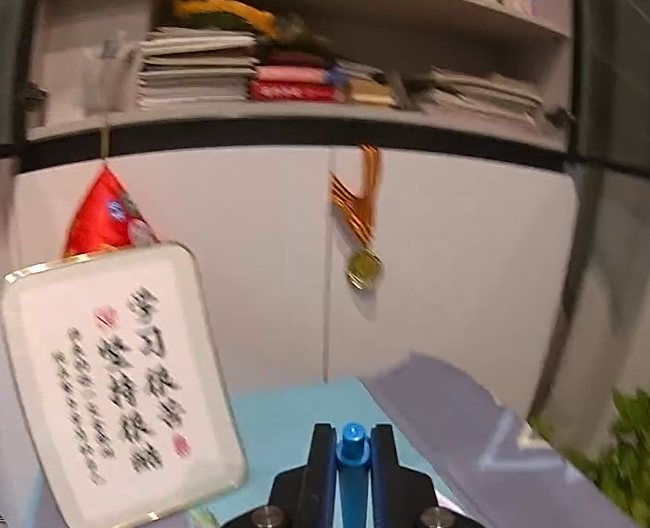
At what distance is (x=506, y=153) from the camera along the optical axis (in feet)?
2.355

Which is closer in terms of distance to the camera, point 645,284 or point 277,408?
point 277,408

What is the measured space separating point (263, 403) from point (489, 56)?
95.5 cm

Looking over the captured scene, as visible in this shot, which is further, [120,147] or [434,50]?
[434,50]

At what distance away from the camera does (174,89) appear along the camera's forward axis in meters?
0.595

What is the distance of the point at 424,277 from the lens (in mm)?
721

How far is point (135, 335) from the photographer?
1.087 feet

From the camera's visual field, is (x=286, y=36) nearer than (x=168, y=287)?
No

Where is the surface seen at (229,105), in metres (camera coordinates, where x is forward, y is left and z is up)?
(0.587, 0.146, 0.245)

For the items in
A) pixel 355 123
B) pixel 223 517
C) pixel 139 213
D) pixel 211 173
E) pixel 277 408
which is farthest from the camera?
pixel 355 123

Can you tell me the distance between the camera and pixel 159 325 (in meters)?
0.345

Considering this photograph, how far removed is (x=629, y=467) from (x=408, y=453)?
354mm

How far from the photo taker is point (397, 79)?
2.646 ft

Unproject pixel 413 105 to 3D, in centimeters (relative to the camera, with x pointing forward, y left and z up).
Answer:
(79.4, -17.3, 33.2)

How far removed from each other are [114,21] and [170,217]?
0.380 metres

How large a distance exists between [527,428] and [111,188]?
2.066 feet

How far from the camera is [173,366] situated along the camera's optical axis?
0.344 metres

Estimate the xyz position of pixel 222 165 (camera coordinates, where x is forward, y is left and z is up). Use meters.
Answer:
(0.587, 0.151, 0.148)

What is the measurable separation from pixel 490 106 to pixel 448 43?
0.224 m

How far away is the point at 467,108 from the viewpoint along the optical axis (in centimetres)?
77.8

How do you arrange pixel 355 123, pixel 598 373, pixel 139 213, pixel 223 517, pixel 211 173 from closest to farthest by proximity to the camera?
pixel 223 517 → pixel 139 213 → pixel 211 173 → pixel 355 123 → pixel 598 373

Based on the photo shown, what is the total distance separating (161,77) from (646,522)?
1055 mm

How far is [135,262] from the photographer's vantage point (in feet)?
1.130
